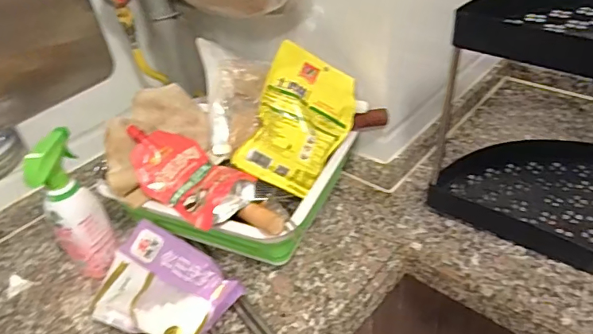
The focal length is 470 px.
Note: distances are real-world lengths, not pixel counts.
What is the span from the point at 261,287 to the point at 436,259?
26.5cm

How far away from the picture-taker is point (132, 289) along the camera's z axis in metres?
0.69

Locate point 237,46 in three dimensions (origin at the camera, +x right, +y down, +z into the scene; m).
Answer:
(-0.130, -0.265, 1.031)

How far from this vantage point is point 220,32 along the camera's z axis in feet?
3.35

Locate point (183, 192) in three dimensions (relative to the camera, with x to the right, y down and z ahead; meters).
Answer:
(-0.168, 0.038, 0.694)

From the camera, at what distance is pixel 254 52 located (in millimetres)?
1032

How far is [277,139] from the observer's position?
68.4cm

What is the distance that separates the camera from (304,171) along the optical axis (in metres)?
0.70

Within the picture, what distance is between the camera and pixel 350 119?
2.456 ft

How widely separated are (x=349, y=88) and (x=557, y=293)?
1.378 ft

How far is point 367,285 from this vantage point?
679 millimetres

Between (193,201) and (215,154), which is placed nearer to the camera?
(193,201)

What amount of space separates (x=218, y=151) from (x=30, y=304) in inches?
14.69

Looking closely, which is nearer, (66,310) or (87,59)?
(66,310)

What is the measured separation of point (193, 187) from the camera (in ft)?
2.30

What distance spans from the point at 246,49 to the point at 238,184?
1.541ft

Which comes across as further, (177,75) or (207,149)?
(177,75)

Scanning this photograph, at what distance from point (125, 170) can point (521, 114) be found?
2.637ft

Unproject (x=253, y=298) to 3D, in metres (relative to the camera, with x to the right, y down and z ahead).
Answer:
(-0.062, 0.192, 0.684)

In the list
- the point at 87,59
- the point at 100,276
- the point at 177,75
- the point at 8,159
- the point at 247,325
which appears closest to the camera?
the point at 247,325

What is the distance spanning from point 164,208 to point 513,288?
0.51 meters

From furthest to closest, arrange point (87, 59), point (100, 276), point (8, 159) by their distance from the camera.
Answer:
1. point (87, 59)
2. point (8, 159)
3. point (100, 276)

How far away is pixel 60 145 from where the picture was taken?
65.5cm
